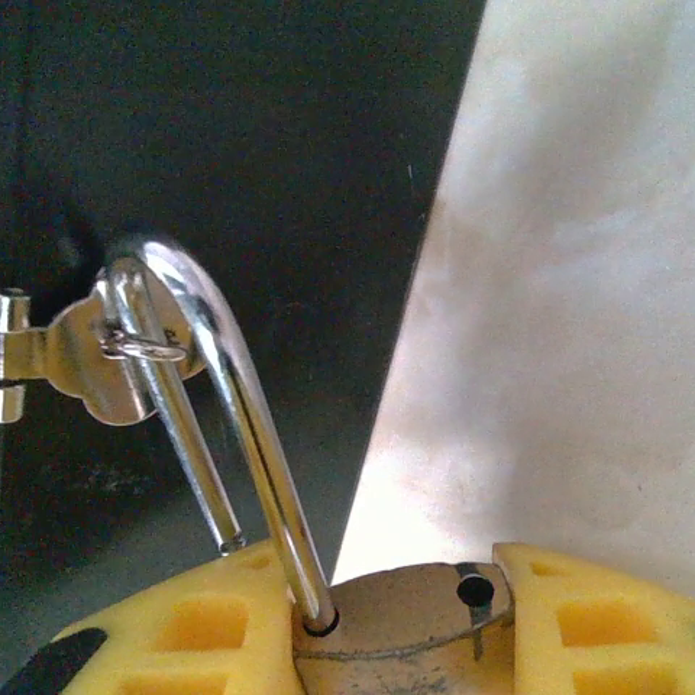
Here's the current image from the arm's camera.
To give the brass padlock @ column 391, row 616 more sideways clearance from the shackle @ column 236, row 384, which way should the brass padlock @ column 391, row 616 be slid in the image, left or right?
right

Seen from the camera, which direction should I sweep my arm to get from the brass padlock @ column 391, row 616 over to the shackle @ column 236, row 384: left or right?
left

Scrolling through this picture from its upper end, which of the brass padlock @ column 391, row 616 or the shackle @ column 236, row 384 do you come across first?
the shackle

